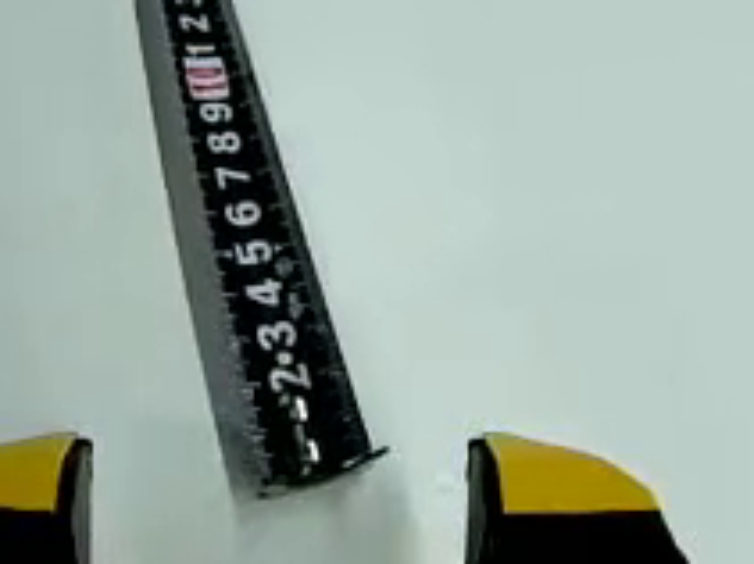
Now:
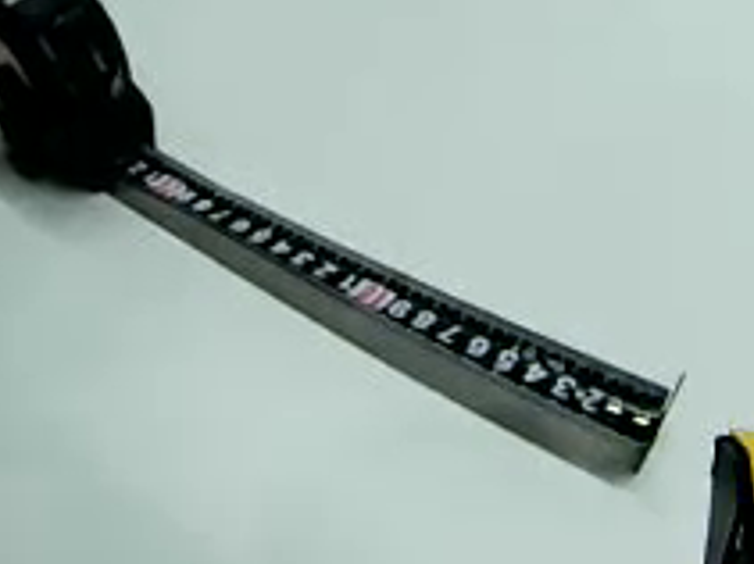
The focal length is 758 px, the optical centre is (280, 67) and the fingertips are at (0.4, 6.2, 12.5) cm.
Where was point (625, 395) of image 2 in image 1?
[322, 409]
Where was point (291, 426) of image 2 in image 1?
[23, 147]
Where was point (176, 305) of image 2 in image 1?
out of view
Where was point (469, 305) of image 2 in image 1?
[281, 166]
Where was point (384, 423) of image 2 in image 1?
[95, 210]
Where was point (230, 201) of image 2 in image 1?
out of view
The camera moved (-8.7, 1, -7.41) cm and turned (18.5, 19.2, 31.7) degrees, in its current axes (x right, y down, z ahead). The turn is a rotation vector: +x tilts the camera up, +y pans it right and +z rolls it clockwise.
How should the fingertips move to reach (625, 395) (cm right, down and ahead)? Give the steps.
Match in image 1: (322, 409)
Lens distortion: too large to triangulate
Estimated depth: about 18.8 cm
Right of the camera: about 10.0 cm
Down from the camera: about 9.5 cm
Offset = (right, down, depth) - fingertips = (10.0, 9.5, 18.8) - (0.4, 6.2, 12.5) = (9.6, 3.3, 6.3) cm
Between the fingers? no
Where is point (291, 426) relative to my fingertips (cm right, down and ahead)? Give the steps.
Match in image 1: (23, 147)
Lens distortion: large, but it has little effect on this depth
With the camera's turn undone = (23, 147) rotated by (-18.5, -19.2, -31.7) degrees = (-163, 704)
Shift in x = -163 - 291 = -454 px
Pixels from centre = -163 - 280 = -443 px
Depth = (focal length * move right - pixels from centre * move ahead) / shift = (758 * (-8.7) - (-443) * (-7.41)) / (-454) = (-6594.6 - 3282.63) / (-454) = -9877.23 / (-454) = 21.8 cm
Right of the camera: about 0.3 cm
Down from the camera: about 11.3 cm
Offset = (right, down, depth) - fingertips = (0.3, 11.3, 21.8) - (0.4, 6.2, 12.5) = (-0.1, 5.1, 9.3) cm
Between the fingers? no
